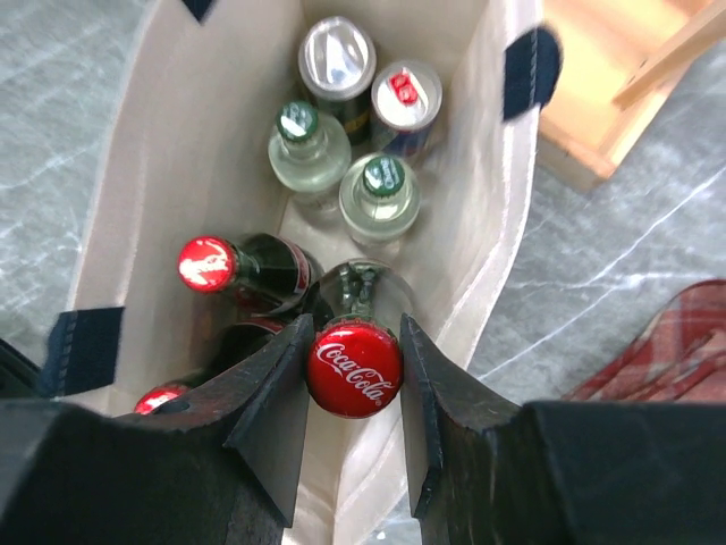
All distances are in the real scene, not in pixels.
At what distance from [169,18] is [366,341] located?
0.19 m

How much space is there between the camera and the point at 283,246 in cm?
29.8

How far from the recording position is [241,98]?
0.966ft

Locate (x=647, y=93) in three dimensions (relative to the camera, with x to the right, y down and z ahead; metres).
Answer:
(0.260, -0.166, 0.416)

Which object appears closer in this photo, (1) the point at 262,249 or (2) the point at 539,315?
(1) the point at 262,249

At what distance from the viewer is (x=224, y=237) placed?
33.0cm

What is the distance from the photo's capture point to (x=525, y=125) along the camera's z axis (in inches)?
7.88

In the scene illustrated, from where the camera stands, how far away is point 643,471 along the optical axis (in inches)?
1.25

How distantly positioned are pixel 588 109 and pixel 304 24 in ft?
0.99

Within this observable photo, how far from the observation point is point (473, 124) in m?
0.28

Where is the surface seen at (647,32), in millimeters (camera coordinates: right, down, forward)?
(287, -248, 459)

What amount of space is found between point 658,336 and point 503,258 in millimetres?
321

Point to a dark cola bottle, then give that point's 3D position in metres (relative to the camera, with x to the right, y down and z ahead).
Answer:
[354, 368], at (-0.004, 0.021, 0.097)

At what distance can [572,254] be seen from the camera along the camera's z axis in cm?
45.6

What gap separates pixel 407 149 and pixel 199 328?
21.7 cm

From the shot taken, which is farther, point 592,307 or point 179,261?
point 592,307

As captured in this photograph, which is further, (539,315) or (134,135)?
(539,315)

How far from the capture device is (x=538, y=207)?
1.501 ft
